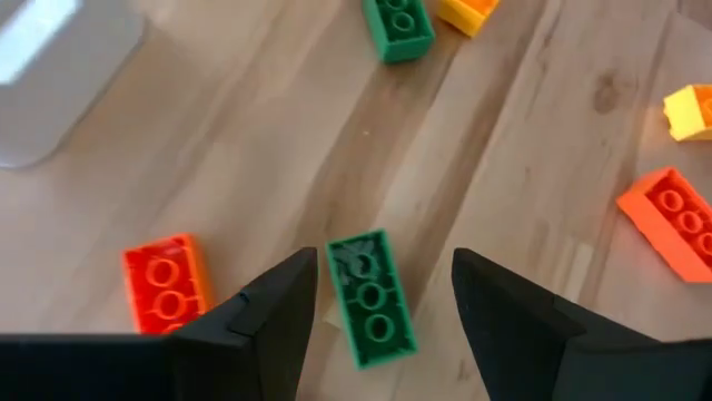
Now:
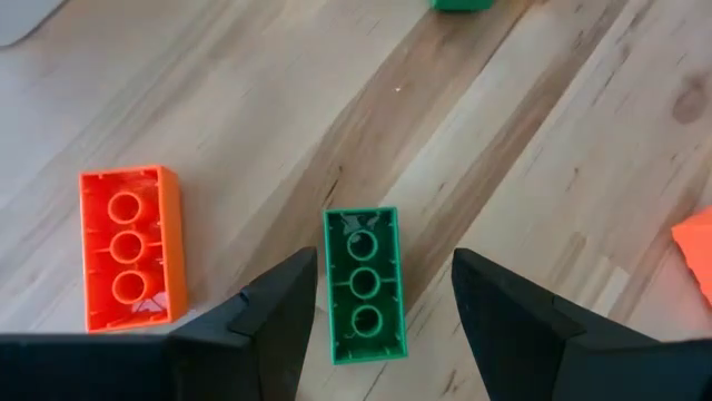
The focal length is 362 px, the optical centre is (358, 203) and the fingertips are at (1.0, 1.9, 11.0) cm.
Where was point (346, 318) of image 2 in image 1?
[361, 328]
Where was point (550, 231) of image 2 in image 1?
[517, 224]
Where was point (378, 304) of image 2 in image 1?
[386, 312]
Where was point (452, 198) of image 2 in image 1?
[429, 213]
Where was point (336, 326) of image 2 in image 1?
[355, 337]
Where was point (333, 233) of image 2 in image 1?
[336, 260]
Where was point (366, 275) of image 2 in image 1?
[370, 289]
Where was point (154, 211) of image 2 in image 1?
[185, 271]
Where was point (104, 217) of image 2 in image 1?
[146, 284]
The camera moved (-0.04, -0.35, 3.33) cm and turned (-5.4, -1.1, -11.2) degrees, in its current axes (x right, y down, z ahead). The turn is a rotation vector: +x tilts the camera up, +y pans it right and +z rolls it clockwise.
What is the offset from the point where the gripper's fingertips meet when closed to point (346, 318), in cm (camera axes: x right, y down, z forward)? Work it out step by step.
Match in image 1: (361, 328)
Lens distortion: small
Corrected for the turn = (361, 328) rotated by (5.4, 1.1, 11.2) degrees = (347, 290)
Disparity in y = 290 - 318 = -28 px
Pixels from centre = 290 - 203 = 87 px
Depth = (focal length * move down - pixels from centre * move ahead) / disparity = (362 * (-0.35) - 87 * 3.33) / (-28) = (-126.7 - 289.71) / (-28) = -416.41 / (-28) = 14.9 cm
Right of the camera = (x - centre x) * depth / focal length = (346 - 358) * 14.9 / 362 = -0.5 cm
Down from the camera = (y - centre y) * depth / focal length = (318 - 203) * 14.9 / 362 = 4.7 cm
Offset = (right, down, depth) - fingertips = (-0.5, 4.7, 14.9) - (1.0, 1.9, 11.0) = (-1.5, 2.8, 3.9) cm
Would closing now pinch that exact spot? no
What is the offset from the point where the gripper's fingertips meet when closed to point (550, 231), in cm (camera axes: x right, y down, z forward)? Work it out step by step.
Match in image 1: (517, 224)
Lens distortion: small
Corrected for the turn = (517, 224) rotated by (5.4, 1.1, 11.2) degrees = (521, 221)
Disparity in x = 521 - 550 = -29 px
Pixels from centre = 521 - 358 = 163 px
Depth = (focal length * move right - pixels from centre * move ahead) / disparity = (362 * (-0.04) - 163 * 3.33) / (-29) = (-14.48 - 542.79) / (-29) = -557.27 / (-29) = 19.2 cm
Right of the camera = (x - centre x) * depth / focal length = (550 - 358) * 19.2 / 362 = 10.2 cm
Down from the camera = (y - centre y) * depth / focal length = (231 - 203) * 19.2 / 362 = 1.5 cm
Offset = (right, down, depth) - fingertips = (10.2, 1.5, 19.2) - (1.0, 1.9, 11.0) = (9.2, -0.4, 8.2) cm
Would closing now pinch that exact spot? no
